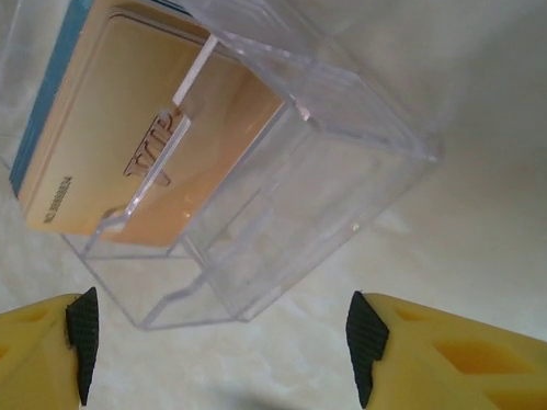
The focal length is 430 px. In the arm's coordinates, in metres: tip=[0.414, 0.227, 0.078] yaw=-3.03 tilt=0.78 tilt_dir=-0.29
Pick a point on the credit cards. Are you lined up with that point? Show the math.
Credit cards: at (122, 93)
Spot straight below the gripper: (353, 234)
Gap right in the picture ≈ -0.040 m
Gap up in the picture ≈ 0.047 m
Picture right, in the arm's axes = (cos(yaw), sin(yaw)) = (cos(-3.03), sin(-3.03)) = (-0.994, -0.111)
Picture up, in the arm's axes = (-sin(yaw), cos(yaw)) = (0.111, -0.994)
Move = gap right * picture right + gap up * picture up = -0.040 * (-0.994, -0.111) + 0.047 * (0.111, -0.994) = (0.045, -0.042) m
New position = tip + move = (0.414, 0.227) + (0.045, -0.042) = (0.459, 0.185) m
Length of the move = sqrt(0.045^2 + (-0.042)^2) = 0.062 m
Lined up (within 0.02 m)? 0.062 >= 0.02, so no
